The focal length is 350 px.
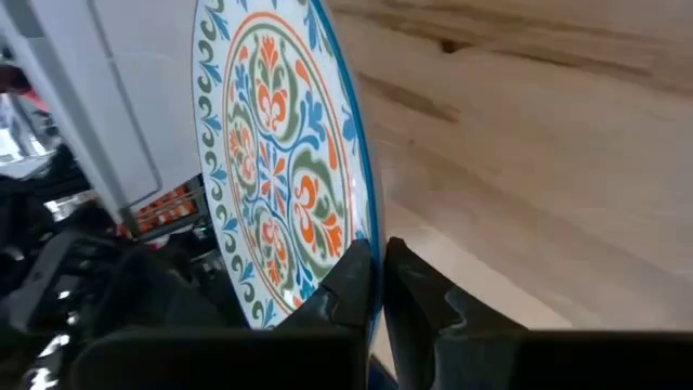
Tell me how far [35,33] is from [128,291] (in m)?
0.150

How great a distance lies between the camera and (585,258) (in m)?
0.128

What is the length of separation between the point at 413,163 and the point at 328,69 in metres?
0.099

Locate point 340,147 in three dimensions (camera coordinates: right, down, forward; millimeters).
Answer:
(-1, -15, 107)

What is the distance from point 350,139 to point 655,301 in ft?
0.374

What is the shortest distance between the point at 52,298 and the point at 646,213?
27.6 cm

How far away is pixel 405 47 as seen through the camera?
0.533 ft

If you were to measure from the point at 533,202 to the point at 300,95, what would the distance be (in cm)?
9.9

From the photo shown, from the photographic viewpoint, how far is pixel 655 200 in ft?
0.342

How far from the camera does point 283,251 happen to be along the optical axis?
0.163 meters

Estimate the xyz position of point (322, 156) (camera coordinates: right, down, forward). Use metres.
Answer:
(-0.008, -0.013, 0.119)

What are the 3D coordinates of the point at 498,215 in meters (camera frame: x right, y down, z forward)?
(0.068, 0.009, 0.154)

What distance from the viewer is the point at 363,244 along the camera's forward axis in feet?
0.309

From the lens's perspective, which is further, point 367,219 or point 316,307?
point 367,219

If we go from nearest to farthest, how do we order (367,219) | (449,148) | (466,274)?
1. (367,219)
2. (449,148)
3. (466,274)

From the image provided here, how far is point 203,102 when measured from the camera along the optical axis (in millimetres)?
185

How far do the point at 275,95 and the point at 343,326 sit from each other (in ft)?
0.326

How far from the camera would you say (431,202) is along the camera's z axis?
0.187 m

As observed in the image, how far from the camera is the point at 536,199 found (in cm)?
13.6

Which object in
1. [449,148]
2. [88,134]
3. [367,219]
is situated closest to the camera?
[367,219]

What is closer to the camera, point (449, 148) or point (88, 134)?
point (449, 148)

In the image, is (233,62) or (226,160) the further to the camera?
(226,160)

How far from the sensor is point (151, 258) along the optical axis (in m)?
0.226
